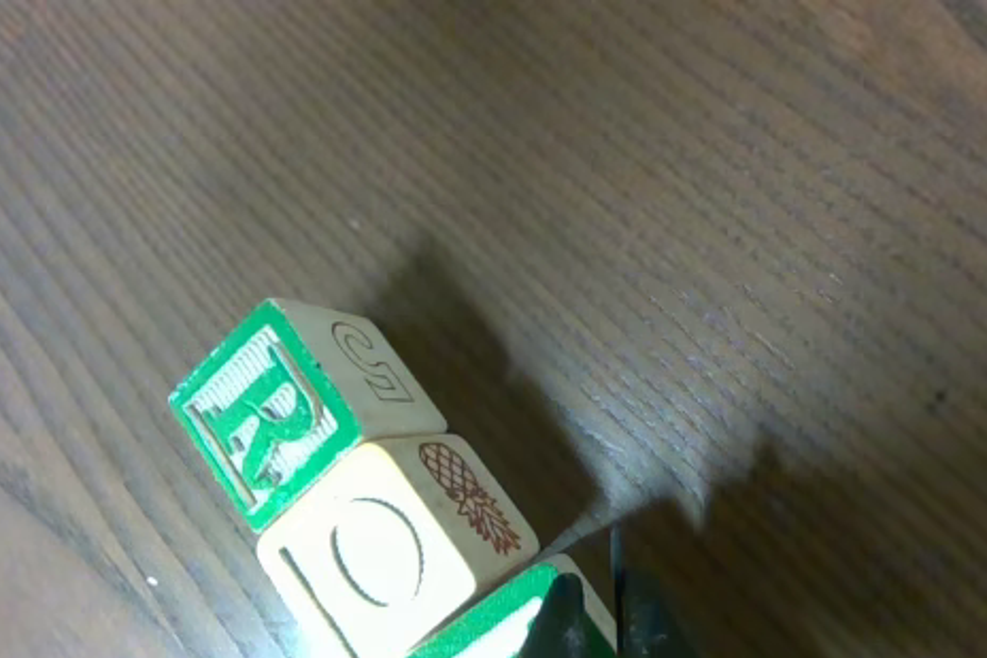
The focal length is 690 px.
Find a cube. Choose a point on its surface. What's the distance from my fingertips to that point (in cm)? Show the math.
Where the fingertips would meet: pixel (583, 634), depth ~ 9.5 cm
Cube: pixel (305, 390), depth ~ 11.2 cm
Ahead = object depth - fingertip depth = 11.2 - 9.5 = 1.7 cm
Right of the fingertips ~ -4.5 cm
Down from the fingertips ~ -3.3 cm
Distance = sqrt(ahead**2 + right**2 + down**2) = sqrt(1.7**2 + (-4.5)**2 + (-3.3)**2) = 5.8 cm
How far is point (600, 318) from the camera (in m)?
0.131
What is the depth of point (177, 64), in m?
0.161
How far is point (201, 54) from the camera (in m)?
0.159
